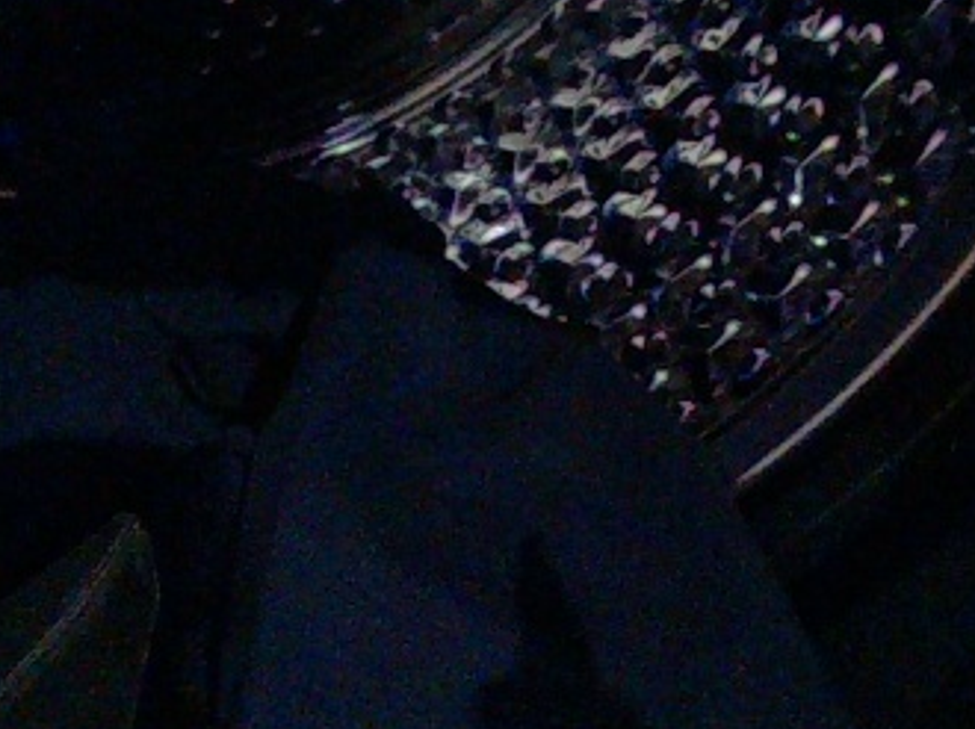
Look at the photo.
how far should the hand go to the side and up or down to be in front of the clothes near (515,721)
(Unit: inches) left 0, down 4
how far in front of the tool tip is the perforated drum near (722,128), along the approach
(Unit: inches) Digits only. 14
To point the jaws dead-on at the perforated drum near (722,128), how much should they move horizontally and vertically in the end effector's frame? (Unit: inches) right 3, down 3
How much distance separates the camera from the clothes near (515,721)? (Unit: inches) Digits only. 8
